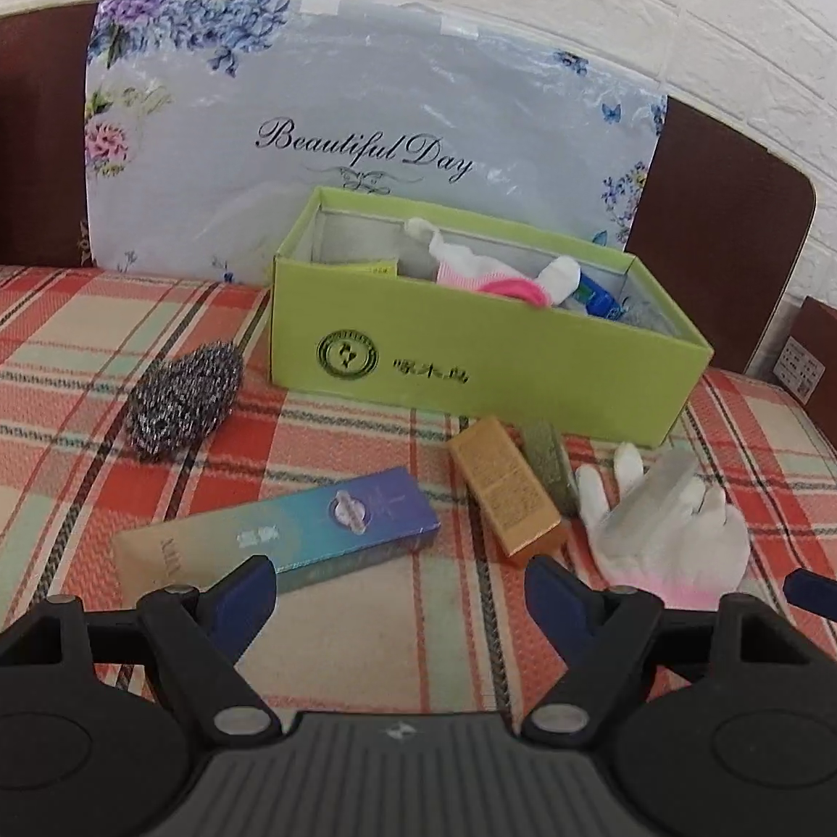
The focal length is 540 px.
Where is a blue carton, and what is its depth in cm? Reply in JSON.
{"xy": [320, 530], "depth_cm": 23.0}
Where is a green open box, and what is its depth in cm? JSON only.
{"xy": [481, 377], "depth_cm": 32.4}
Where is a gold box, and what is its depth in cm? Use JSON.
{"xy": [508, 496], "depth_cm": 26.1}
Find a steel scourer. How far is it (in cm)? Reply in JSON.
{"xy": [182, 400], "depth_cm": 26.1}
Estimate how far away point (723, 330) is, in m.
0.489
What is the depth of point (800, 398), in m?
0.479
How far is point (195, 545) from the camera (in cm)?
21.2
